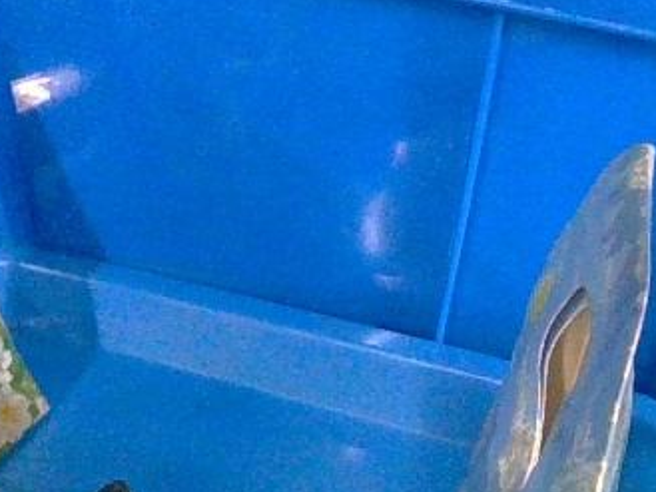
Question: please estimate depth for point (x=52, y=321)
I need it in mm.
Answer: 355

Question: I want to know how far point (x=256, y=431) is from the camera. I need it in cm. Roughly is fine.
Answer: 31

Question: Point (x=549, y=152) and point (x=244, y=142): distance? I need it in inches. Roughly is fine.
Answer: 4

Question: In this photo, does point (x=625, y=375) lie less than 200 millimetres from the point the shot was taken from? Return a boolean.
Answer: True

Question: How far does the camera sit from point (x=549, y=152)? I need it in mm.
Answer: 250

